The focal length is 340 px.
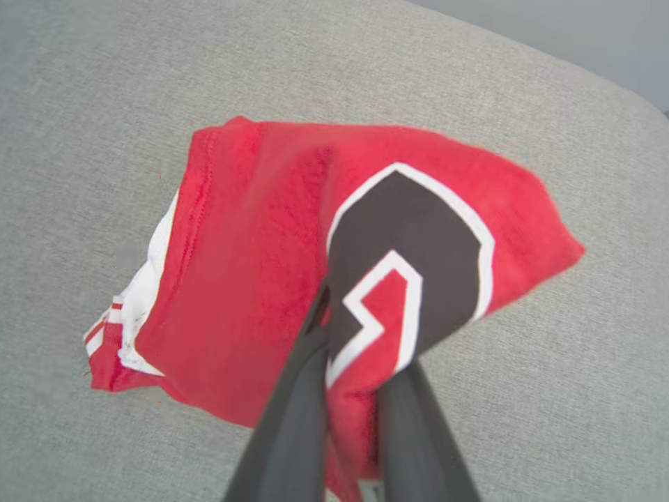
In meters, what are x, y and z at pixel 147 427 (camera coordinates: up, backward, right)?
(-0.113, -0.216, -0.119)

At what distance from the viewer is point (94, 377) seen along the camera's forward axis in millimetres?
206

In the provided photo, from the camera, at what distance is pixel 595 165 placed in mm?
289

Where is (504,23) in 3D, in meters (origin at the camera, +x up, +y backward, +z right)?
(0.320, -0.467, 0.238)

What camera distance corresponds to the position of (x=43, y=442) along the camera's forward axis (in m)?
0.213

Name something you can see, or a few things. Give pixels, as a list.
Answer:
- garment (256,279)

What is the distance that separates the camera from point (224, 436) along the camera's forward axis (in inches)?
8.55

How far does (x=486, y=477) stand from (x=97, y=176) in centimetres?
33.9

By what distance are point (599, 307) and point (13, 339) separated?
16.47 inches

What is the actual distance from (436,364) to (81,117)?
0.309 m

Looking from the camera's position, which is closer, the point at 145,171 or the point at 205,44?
the point at 145,171

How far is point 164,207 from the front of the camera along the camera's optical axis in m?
0.237

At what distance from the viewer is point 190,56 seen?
0.876 ft

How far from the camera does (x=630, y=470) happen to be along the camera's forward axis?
0.786ft

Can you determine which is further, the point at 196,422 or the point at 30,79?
the point at 30,79

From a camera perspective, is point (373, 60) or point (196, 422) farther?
point (373, 60)

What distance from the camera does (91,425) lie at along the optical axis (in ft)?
0.705

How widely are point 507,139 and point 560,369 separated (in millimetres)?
184
